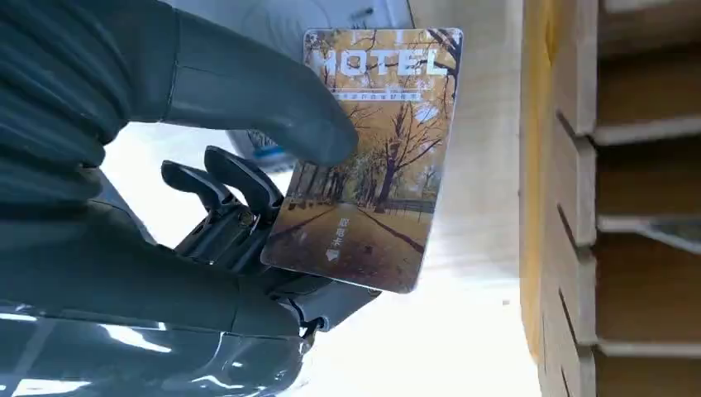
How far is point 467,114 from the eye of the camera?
0.16 meters
